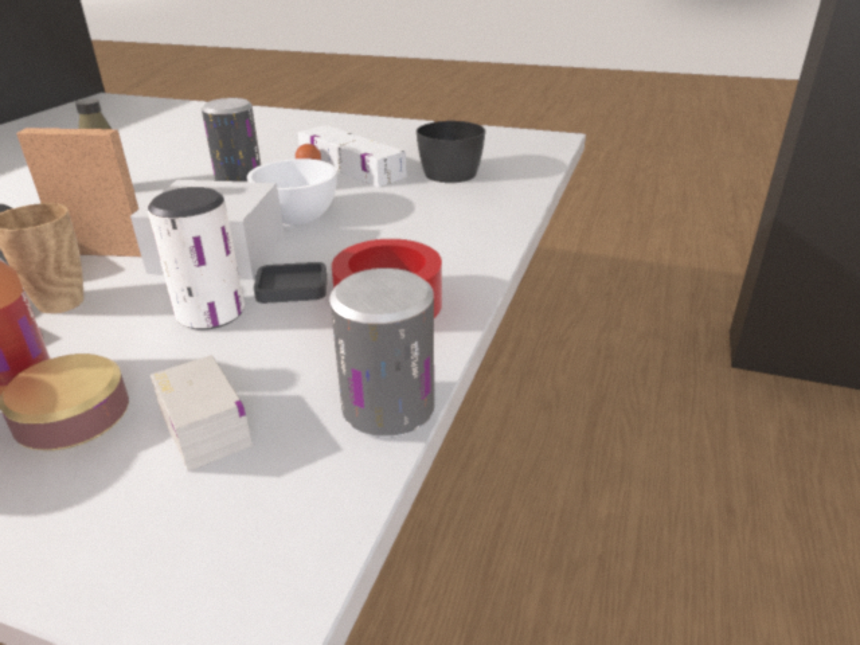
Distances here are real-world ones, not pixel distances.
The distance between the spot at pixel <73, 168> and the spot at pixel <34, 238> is 13.9 cm.
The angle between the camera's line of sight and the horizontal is 32 deg.
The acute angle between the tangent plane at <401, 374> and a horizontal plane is 90 deg.
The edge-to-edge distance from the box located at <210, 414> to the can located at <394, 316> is 7.1 cm.
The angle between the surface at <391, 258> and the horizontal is 90 deg.
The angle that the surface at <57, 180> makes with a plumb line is 0 deg.
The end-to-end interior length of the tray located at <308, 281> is 6.4 cm.
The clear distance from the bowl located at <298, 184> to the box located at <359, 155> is 8.3 cm.
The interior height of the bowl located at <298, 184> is 5.3 cm.
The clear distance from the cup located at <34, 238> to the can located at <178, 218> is 9.7 cm.
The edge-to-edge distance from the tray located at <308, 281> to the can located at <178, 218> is 1.3 cm.
